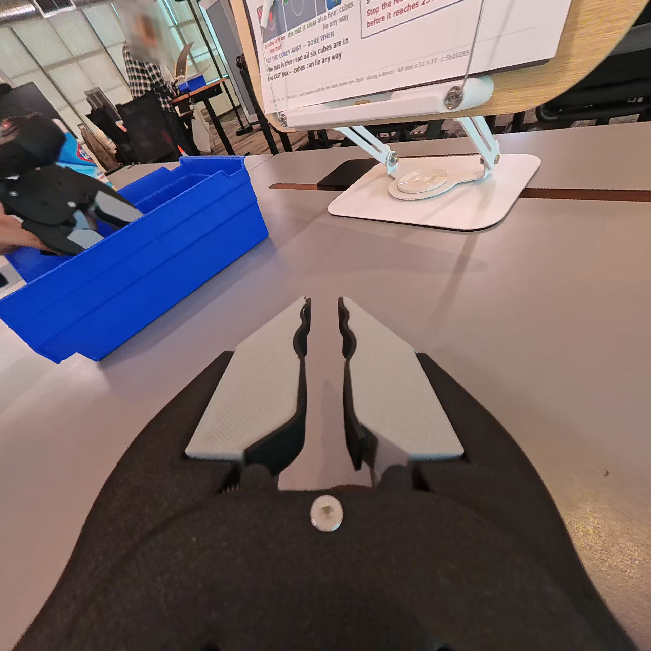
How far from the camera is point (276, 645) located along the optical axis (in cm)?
3.6

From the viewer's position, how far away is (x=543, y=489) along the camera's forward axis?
57 millimetres

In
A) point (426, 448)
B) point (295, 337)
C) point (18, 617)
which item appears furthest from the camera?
point (18, 617)

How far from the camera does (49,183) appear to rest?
28.9cm

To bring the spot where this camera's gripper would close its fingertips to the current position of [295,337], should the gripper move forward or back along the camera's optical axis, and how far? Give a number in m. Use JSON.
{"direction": "back", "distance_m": 0.051}

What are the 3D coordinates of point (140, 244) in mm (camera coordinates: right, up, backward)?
(-193, 84, -285)

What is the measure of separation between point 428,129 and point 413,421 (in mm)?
2542

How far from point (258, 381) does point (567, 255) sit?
0.871ft

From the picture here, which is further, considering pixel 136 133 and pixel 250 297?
pixel 136 133

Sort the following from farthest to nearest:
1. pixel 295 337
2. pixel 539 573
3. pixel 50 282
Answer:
pixel 50 282, pixel 295 337, pixel 539 573

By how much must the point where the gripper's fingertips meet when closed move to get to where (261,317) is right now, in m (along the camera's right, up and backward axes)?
(-0.065, -0.006, -0.127)

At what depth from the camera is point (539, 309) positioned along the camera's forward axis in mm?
195

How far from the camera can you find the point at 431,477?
0.194 ft

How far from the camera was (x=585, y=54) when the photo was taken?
14.4cm

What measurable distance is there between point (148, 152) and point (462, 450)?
8.512ft

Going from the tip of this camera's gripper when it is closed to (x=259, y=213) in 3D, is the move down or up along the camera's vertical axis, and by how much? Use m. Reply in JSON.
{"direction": "up", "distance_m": 0.136}

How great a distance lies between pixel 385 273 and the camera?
271 mm

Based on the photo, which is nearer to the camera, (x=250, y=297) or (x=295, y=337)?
(x=295, y=337)

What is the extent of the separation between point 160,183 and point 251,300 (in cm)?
30.6

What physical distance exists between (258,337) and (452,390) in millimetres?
68

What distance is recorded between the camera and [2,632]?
0.157m

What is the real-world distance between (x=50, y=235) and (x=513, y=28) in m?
0.421

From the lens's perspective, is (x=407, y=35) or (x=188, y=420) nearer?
(x=188, y=420)

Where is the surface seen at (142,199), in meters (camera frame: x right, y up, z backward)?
(-0.291, 0.200, -0.434)

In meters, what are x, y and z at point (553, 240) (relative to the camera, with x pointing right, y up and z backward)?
(0.196, 0.073, -0.235)

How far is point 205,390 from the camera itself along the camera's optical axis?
80mm

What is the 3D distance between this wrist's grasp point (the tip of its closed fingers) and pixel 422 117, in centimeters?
17.7
